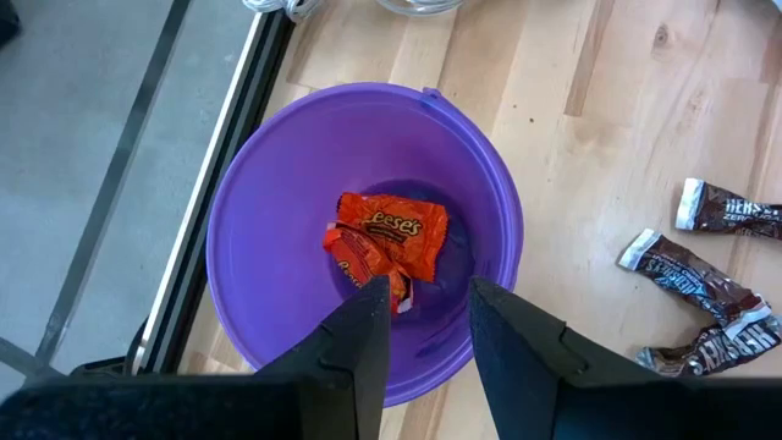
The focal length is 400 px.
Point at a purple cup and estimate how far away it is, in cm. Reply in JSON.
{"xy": [370, 138], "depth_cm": 23.0}
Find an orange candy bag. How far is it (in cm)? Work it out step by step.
Position in the image: (406, 224)
Opposite edges: (337, 218), (441, 245)
Apparent size = sqrt((441 - 337)^2 + (245 - 218)^2) = 107 px
Physical size: about 7.6 cm
Depth = focal length * physical size / apparent size = 400 * 7.6 / 107 = 28.4 cm
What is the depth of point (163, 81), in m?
1.44
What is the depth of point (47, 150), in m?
1.53
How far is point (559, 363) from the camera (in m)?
0.06
